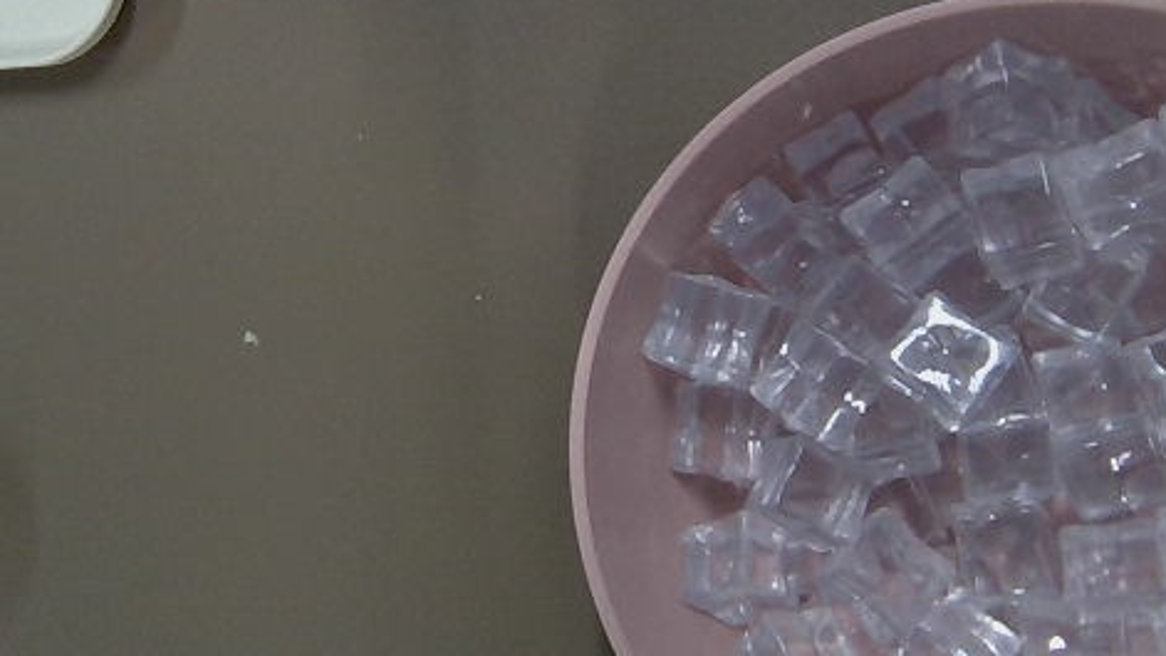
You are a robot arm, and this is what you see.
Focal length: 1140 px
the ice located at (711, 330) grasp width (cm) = 3
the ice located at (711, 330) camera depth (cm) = 29
